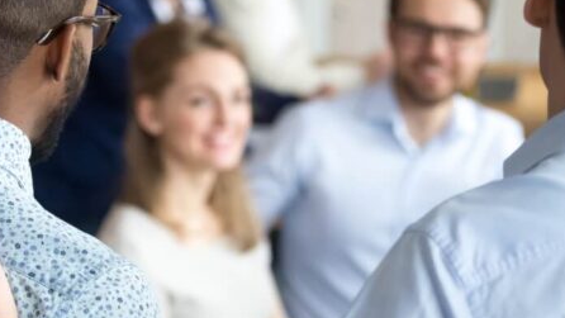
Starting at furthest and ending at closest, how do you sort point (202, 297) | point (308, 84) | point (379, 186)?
point (308, 84) → point (379, 186) → point (202, 297)

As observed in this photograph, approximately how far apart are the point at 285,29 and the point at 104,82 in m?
1.24

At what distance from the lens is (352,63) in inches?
197

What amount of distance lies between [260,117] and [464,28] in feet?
3.23

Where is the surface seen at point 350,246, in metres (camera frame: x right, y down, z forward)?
(0.14, 0.18, 3.48)

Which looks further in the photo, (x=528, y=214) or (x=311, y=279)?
(x=311, y=279)

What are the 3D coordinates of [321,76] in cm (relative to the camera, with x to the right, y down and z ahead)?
(11, -23, 476)

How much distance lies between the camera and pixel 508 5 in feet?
19.4

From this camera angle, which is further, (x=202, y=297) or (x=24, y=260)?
(x=202, y=297)

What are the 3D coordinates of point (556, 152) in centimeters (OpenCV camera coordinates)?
(21, -1, 131)

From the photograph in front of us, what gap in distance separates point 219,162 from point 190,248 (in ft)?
0.57

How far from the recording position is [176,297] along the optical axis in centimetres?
292

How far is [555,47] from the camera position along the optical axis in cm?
132

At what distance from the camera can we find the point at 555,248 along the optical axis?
120 centimetres

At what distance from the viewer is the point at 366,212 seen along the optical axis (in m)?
3.49

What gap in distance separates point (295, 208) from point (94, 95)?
1.99ft

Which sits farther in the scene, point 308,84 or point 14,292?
point 308,84

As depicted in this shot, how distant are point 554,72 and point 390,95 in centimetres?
225

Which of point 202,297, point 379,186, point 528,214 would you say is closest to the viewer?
point 528,214

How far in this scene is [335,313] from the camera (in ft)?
11.7

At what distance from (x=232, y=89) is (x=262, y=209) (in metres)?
0.43

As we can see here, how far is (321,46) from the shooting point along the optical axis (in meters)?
6.03

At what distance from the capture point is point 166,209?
299 cm
